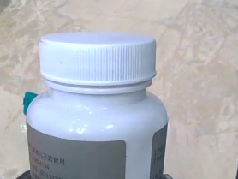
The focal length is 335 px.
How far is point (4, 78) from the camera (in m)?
0.38
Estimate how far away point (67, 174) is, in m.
0.10
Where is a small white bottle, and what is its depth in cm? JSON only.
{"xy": [94, 160], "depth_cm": 10.1}
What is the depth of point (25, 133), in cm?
34.5
